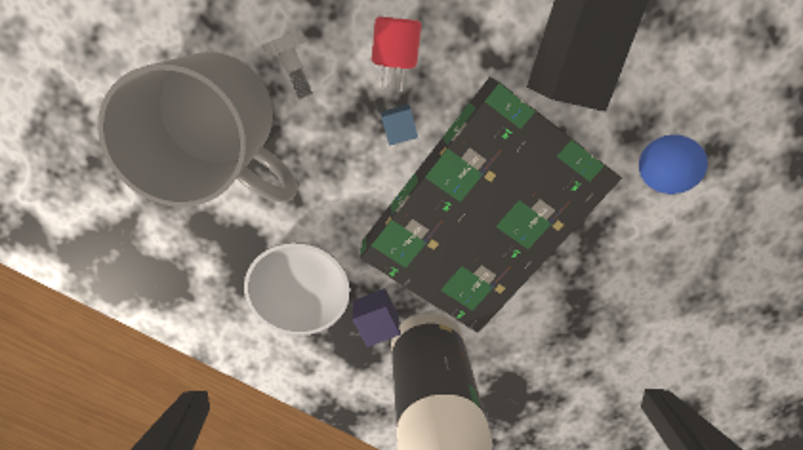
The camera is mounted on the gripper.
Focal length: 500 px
Operator: Question for the scene: gripper goes 10 centimetres ahead in its facing direction — is the box at (x=487, y=206) still beyond it? Yes or no?
Robot: Yes.
Operator: Check the distance from my fingertips to the mug. (in cm) Round it. Write numbers in words.
Robot: Thirty-one centimetres.
Operator: How do I get my jaws over to the bottle? Need all three directions. (in cm) Round it. Write numbers in words.
Robot: Right three centimetres, down seventeen centimetres, forward seventeen centimetres.
Operator: Could you estimate how far the bolt is from the camera, in cm? Round it. Write numbers in words.
Robot: Thirty-three centimetres.
